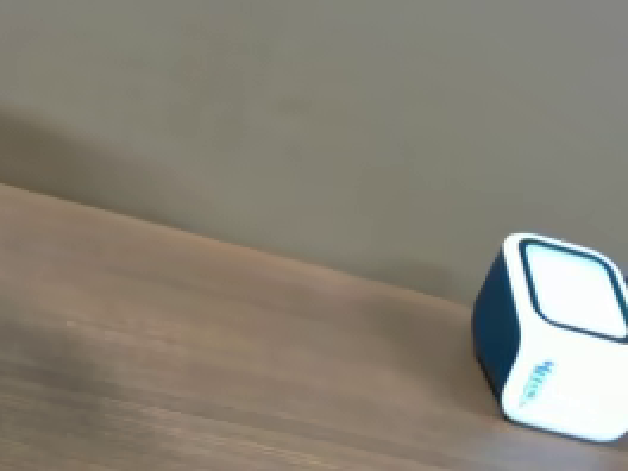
the spot at 574,132 observed depth: 622 mm
the spot at 281,189 distance from lens: 625 mm
the spot at 484,350 distance to camera: 562 mm
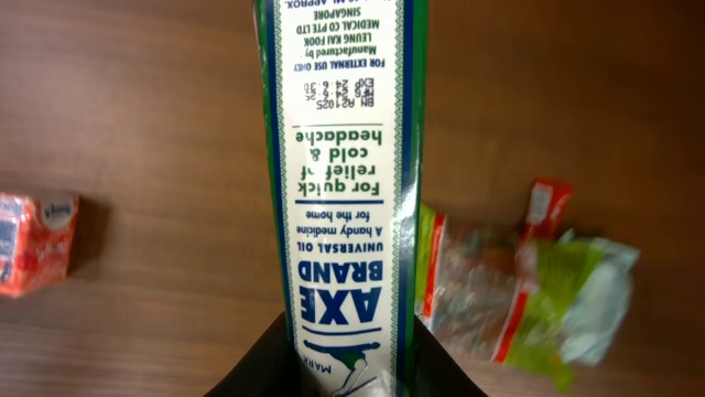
the spot at 174,303 observed depth: 317 mm
the spot at 693,287 distance from lens: 369 mm
the spot at 551,271 distance to camera: 307 mm
